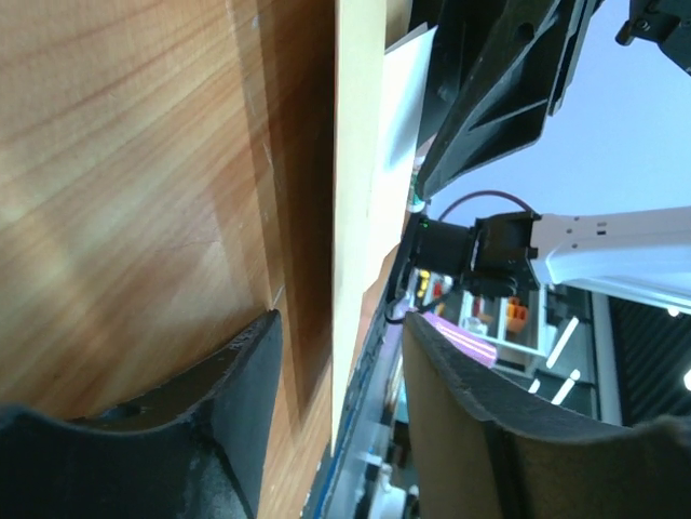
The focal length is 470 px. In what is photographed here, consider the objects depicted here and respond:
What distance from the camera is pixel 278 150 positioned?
0.125 metres

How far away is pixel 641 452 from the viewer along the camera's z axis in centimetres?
3.8

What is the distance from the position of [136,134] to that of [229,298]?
55 millimetres

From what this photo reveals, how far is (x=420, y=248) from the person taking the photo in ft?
1.785

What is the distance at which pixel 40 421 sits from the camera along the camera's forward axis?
3.6cm

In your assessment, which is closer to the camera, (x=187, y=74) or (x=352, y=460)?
(x=187, y=74)

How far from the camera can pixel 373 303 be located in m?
0.402

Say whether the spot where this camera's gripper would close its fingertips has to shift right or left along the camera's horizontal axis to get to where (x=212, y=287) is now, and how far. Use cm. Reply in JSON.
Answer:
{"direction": "left", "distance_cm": 2.9}

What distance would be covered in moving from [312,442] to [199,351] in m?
0.195

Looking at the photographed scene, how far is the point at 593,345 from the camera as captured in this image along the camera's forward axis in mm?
4658

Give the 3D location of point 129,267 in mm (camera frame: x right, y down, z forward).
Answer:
(-36, 1, 77)

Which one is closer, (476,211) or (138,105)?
(138,105)

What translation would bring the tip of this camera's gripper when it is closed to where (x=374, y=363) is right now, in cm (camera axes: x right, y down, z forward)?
(3.2, 9.2, 34.5)

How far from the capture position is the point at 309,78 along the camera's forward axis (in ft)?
0.443

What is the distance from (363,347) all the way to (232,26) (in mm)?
353

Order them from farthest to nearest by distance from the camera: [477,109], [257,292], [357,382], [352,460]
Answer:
[352,460]
[357,382]
[477,109]
[257,292]

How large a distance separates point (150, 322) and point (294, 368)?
116 mm

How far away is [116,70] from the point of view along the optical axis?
64 mm

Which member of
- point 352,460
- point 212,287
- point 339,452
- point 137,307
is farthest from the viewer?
point 352,460

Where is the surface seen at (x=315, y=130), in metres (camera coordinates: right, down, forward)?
(-0.010, -0.042, 0.152)

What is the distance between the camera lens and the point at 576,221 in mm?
478

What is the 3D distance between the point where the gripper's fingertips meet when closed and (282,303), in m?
0.023

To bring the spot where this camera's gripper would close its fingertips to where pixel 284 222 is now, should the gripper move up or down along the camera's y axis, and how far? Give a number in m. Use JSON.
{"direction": "up", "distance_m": 0.030}

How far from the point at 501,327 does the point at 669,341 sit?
4.867 feet

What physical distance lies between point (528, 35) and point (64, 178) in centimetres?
19.7

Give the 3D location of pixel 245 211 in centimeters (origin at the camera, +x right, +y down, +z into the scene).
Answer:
(-2.5, -1.2, 11.5)

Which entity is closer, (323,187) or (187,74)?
(187,74)
